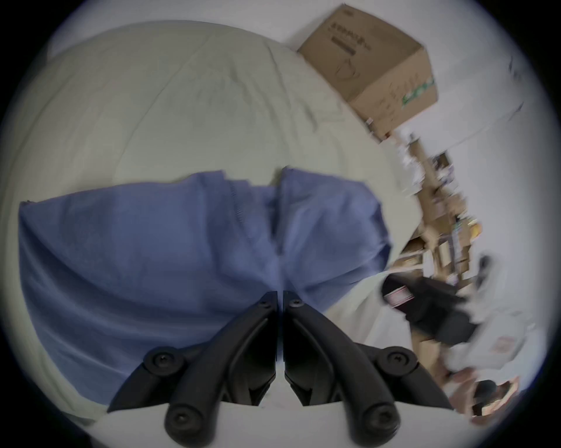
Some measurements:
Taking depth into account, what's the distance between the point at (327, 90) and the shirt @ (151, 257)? Around 71.8 centimeters.
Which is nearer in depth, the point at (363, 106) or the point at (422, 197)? The point at (363, 106).
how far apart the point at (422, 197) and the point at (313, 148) Around 153.7 centimeters.
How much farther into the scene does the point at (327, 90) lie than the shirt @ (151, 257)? Around 38.1 centimeters.
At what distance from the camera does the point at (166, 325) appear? Around 8.9 centimeters.
